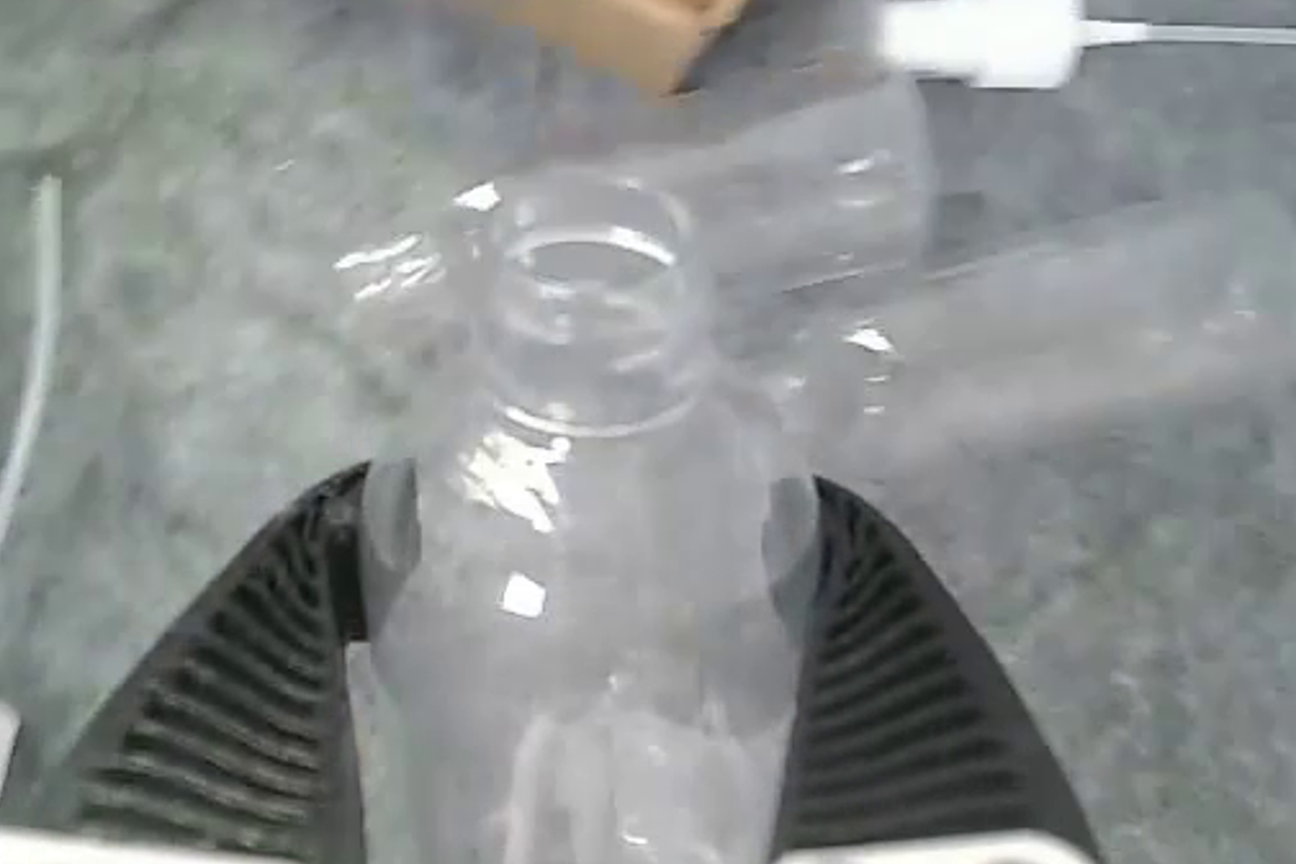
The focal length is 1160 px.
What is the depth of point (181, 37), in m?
0.246
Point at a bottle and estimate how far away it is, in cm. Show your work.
Location: (1158, 307)
Opposite edges: (1019, 243), (1063, 436)
Apparent size = √((1063 - 1019)² + (436 - 243)²) = 198 px
Actual size ≈ 4.2 cm
Depth = focal length · actual size / apparent size = 1160 · 4.2 / 198 = 24.6 cm
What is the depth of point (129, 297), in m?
0.245
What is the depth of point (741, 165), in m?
0.248
